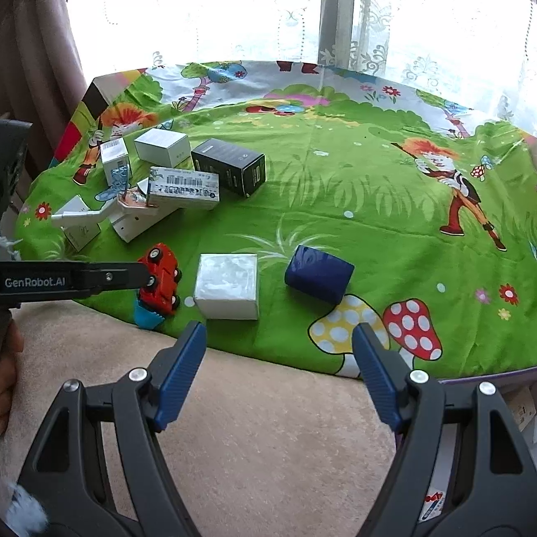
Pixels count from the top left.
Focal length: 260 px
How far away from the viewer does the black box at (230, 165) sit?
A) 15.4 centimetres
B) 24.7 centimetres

B

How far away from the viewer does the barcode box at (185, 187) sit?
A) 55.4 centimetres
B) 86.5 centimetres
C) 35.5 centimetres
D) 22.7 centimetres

D

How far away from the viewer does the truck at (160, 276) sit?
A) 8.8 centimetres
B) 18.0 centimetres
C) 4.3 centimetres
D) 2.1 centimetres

B

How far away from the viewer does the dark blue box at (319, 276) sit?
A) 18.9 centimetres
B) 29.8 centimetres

A

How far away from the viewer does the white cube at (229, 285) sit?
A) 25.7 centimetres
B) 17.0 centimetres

B

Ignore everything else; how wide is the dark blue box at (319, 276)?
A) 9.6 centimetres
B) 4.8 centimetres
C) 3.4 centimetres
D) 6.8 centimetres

B

